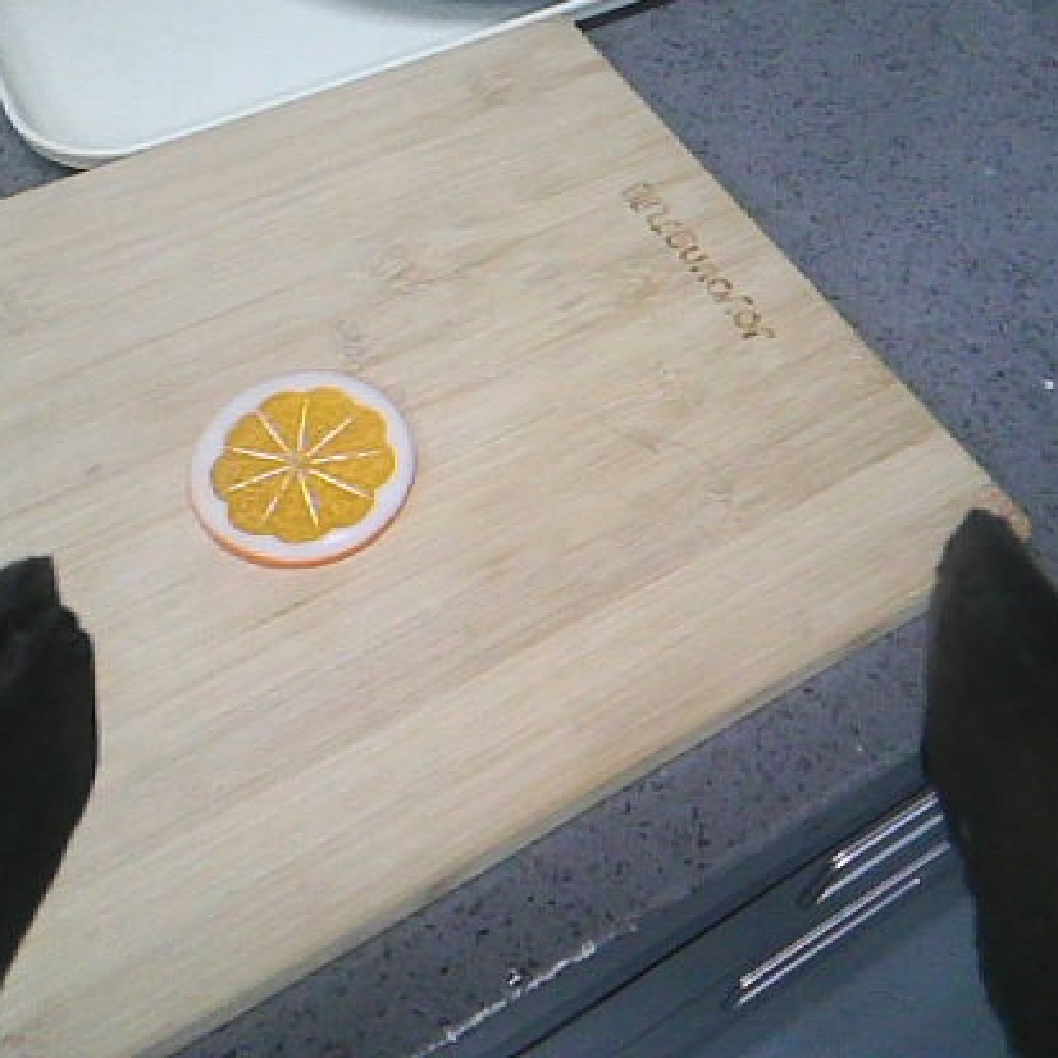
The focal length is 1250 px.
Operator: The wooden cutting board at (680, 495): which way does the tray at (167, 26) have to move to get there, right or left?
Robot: Right
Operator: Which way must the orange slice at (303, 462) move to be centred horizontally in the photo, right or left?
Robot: Right
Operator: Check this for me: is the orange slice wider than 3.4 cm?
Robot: Yep
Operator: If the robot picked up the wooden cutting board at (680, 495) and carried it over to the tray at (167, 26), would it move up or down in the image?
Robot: Up
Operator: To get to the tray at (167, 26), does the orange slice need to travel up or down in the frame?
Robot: Up
